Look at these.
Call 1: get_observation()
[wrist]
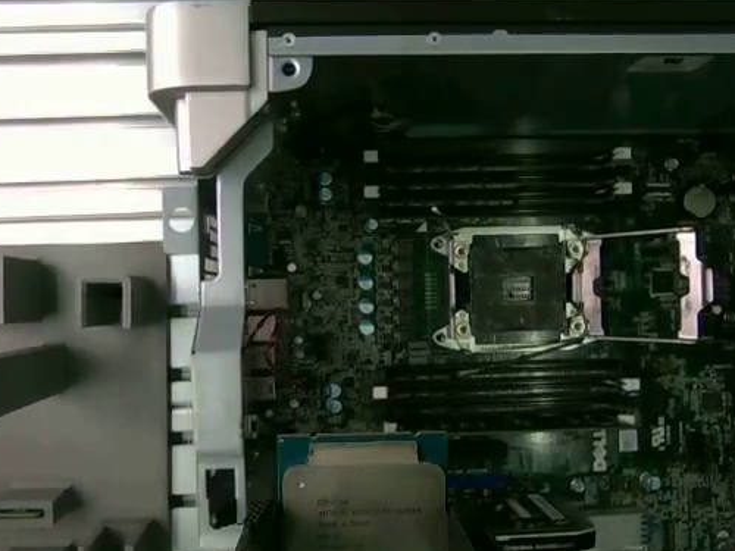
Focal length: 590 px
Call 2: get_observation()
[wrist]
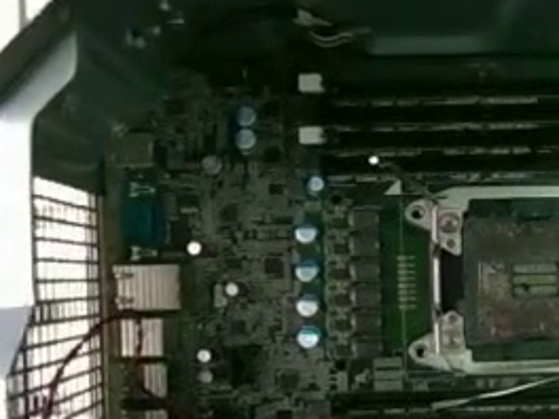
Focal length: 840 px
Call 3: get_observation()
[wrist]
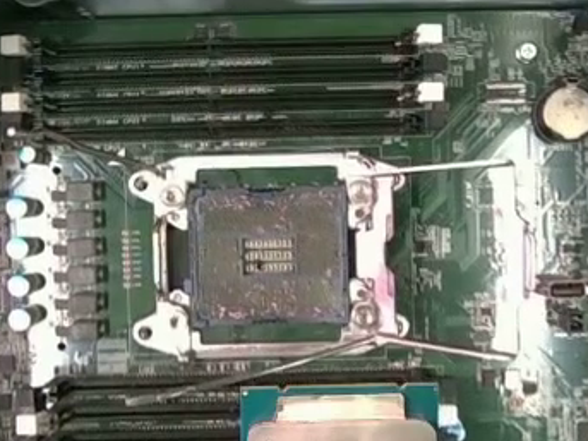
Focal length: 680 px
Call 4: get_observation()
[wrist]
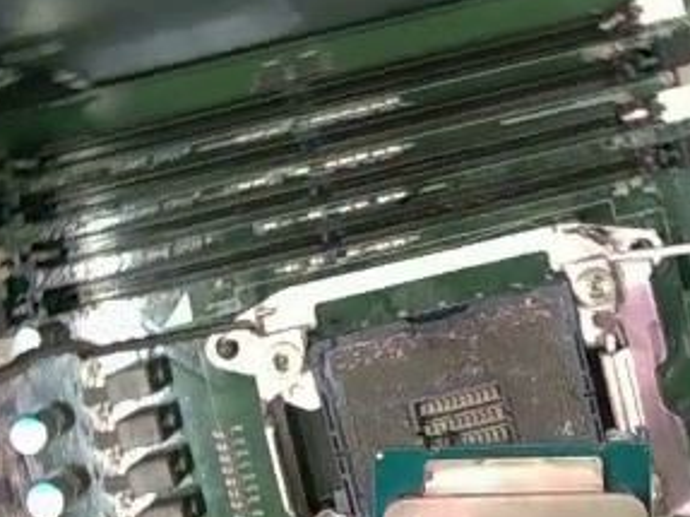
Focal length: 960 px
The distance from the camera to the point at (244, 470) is 22.0 centimetres.
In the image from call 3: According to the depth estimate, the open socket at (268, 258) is 25.5 centimetres from the camera.
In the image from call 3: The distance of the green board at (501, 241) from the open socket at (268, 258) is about 8.9 centimetres.
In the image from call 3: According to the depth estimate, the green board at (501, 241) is 25.8 centimetres from the camera.
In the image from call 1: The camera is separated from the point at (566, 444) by 36.0 centimetres.
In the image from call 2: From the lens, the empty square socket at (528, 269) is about 32.9 centimetres away.
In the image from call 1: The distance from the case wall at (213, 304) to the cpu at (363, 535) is 9.8 centimetres.
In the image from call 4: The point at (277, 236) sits 21.3 centimetres from the camera.
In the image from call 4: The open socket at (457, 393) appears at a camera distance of 21.1 centimetres.
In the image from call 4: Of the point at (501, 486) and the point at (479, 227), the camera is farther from the point at (479, 227).
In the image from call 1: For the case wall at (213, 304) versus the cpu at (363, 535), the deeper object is the case wall.
